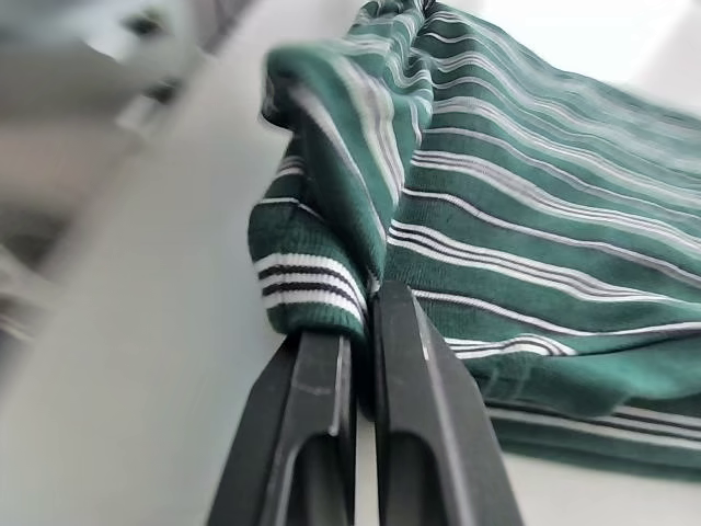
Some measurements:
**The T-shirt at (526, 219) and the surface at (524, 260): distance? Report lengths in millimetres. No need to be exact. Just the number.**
21

